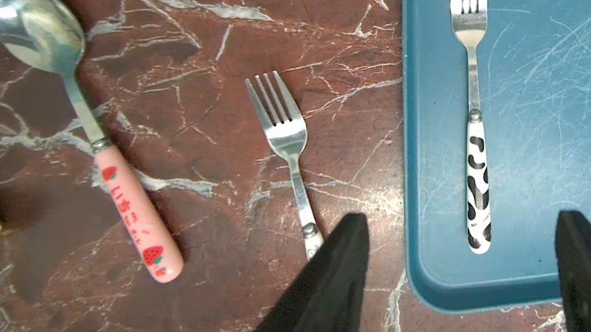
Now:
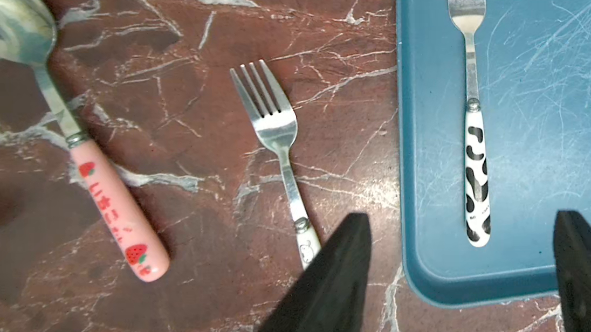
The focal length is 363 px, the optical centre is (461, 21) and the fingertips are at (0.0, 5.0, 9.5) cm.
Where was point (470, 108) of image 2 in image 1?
[472, 118]
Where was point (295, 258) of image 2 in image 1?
[302, 262]
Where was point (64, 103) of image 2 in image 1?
[90, 111]
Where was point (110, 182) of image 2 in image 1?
[130, 187]
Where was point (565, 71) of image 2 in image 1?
[563, 83]
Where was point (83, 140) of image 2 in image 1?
[106, 146]
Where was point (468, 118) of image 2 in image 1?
[470, 128]
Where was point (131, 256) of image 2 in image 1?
[148, 257]
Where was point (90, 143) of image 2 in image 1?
[113, 148]
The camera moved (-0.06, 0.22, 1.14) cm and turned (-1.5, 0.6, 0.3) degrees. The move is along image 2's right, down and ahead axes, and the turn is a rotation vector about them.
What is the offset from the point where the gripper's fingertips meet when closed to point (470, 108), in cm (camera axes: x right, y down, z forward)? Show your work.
In image 1: (472, 118)
Lens distortion: small
With the camera's turn undone = (472, 118) rotated by (1.5, -0.6, -0.3) degrees = (469, 108)
Parallax in x = 469 - 470 = -1 px, too small to triangulate
Depth ≈ 22.2 cm
Right of the camera ≈ 0.5 cm
Down from the camera ≈ 5.0 cm
From the fingertips = (right, down, depth) - fingertips = (0.5, 5.0, 22.2) - (0.0, 5.0, 9.5) = (0.5, 0.0, 12.7) cm
Between the fingers? no
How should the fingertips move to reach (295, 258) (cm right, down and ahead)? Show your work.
In image 1: (302, 262)
Lens distortion: small
With the camera's turn undone = (302, 262) rotated by (1.5, -0.6, -0.3) degrees = (301, 250)
Parallax in y = 250 - 258 = -8 px, too small to triangulate
Depth ≈ 22.4 cm
Right of the camera ≈ -10.3 cm
Down from the camera ≈ 13.7 cm
From the fingertips = (right, down, depth) - fingertips = (-10.3, 13.7, 22.4) - (0.0, 5.0, 9.5) = (-10.3, 8.7, 12.9) cm
Between the fingers? no
